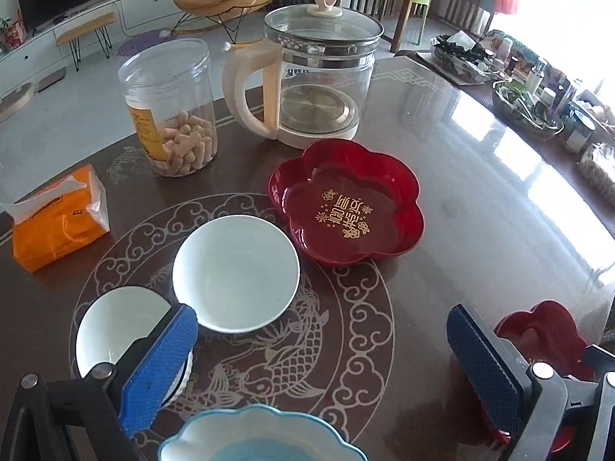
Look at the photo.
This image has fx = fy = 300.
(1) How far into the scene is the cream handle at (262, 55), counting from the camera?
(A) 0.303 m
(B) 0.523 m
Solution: A
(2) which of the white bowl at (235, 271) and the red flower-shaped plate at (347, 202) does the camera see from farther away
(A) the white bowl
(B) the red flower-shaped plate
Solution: B
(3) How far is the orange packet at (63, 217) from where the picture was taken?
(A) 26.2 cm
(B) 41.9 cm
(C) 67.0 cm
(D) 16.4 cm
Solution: A
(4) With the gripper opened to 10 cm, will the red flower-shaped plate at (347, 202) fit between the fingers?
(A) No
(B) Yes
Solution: A
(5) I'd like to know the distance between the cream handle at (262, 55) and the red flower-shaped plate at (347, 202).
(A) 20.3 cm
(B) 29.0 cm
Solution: A
